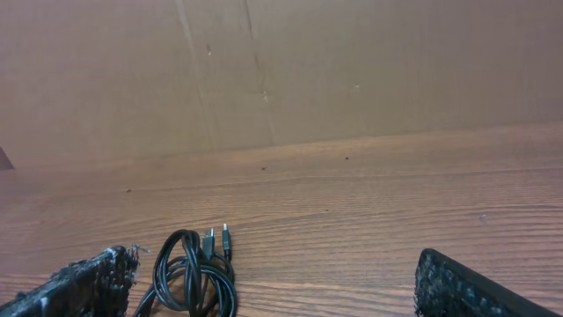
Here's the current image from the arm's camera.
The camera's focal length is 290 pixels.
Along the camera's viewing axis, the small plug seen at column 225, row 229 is 15.2 inches out.
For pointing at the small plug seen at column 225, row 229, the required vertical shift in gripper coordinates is down.
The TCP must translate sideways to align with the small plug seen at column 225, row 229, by 2.9 inches to the left.
